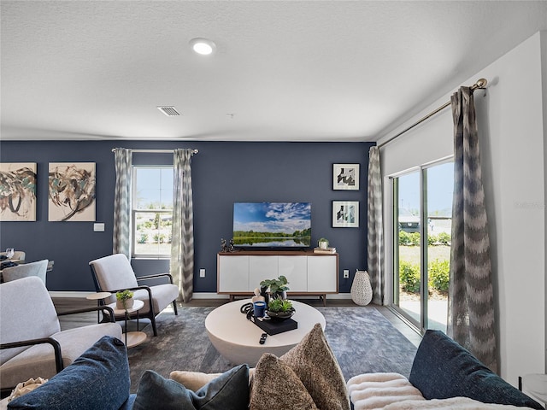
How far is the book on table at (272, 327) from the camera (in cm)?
217.3
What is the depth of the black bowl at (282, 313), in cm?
220.9
